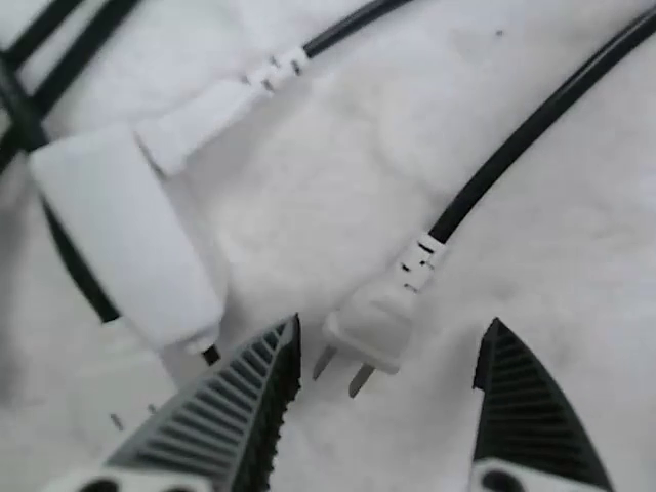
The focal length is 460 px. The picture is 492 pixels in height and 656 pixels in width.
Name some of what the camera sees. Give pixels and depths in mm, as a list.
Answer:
- white socket block (124, 241): 94 mm
- counter (574, 256): 129 mm
- white two-prong plug (375, 326): 126 mm

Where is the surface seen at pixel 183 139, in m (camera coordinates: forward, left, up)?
(0.093, 0.029, 0.021)

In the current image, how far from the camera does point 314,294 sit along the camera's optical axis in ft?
0.437

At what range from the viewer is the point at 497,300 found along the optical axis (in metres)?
0.134

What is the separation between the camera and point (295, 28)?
0.348 feet

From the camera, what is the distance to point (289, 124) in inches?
4.50

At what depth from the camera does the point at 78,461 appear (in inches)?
6.32

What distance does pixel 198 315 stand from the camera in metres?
0.101

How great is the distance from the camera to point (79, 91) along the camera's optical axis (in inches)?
4.38

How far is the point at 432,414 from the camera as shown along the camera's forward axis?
152mm

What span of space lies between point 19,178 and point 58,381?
0.066m

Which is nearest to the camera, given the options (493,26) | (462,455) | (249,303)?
(493,26)

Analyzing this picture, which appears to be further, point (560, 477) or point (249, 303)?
point (249, 303)

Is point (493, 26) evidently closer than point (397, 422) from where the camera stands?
Yes

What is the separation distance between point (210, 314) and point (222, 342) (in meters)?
0.041

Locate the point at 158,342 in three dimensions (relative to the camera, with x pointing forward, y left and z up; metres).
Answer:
(0.103, 0.038, -0.021)

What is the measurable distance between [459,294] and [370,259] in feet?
0.093

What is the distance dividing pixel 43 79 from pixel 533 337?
5.79 inches
